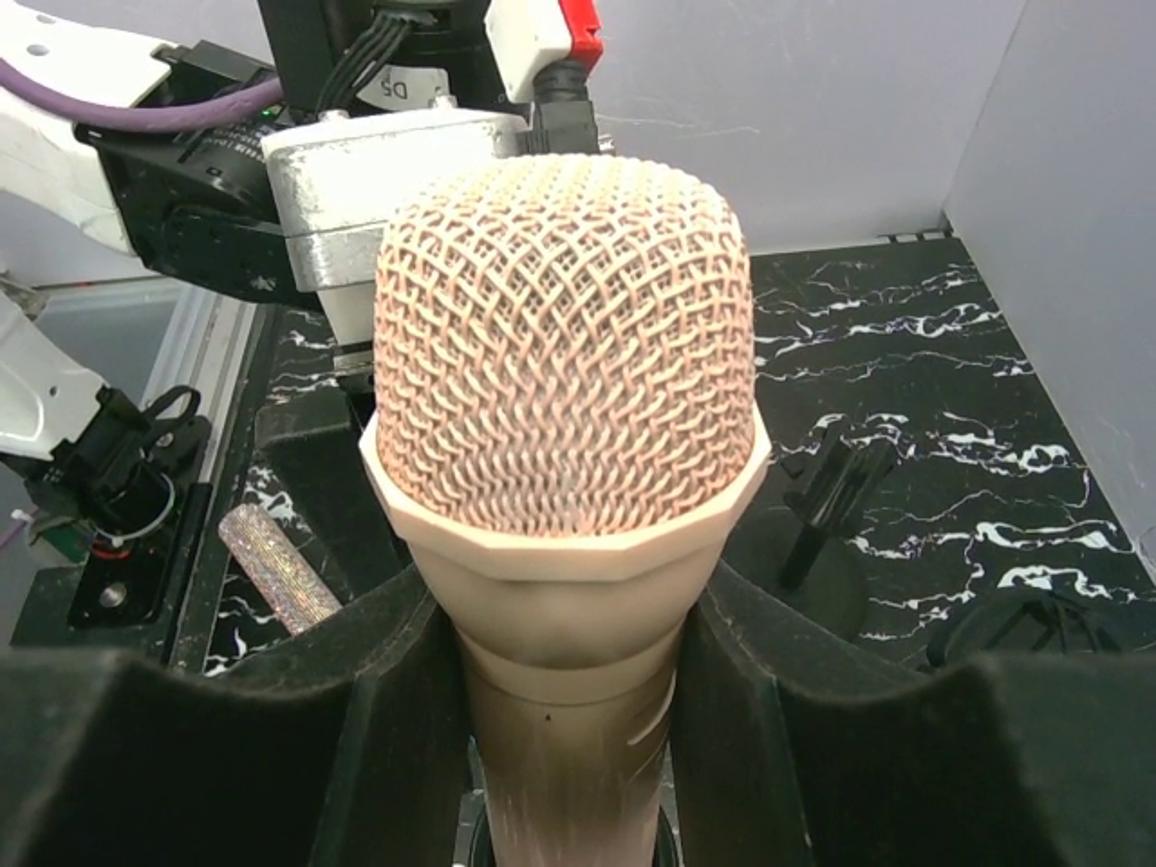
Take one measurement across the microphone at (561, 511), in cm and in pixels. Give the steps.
Real size ≈ 4.1 cm
Edges: (385, 511), (741, 511)
Size in the image = 741 − 385 = 356 px
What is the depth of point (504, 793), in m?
0.117
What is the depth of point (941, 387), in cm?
62.4
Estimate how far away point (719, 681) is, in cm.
8.3
